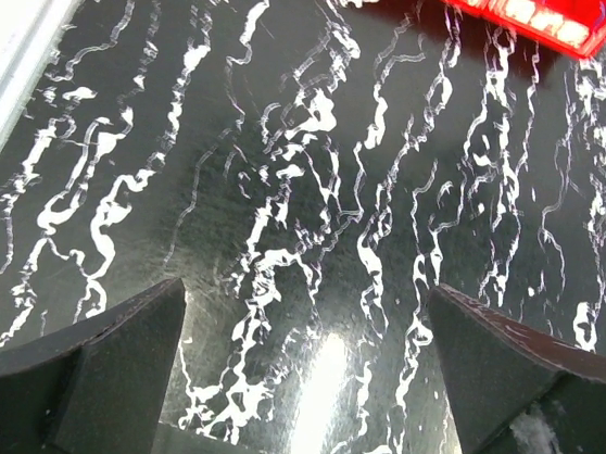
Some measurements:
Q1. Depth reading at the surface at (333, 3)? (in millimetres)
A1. 419 mm

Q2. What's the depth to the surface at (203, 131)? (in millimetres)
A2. 374 mm

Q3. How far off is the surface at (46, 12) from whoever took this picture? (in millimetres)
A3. 375 mm

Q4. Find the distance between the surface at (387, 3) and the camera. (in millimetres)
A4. 428 mm

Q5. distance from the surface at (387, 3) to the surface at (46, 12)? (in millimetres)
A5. 315 mm

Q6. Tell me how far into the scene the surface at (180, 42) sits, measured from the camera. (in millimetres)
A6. 388 mm

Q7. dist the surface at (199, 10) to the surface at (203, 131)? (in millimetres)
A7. 121 mm

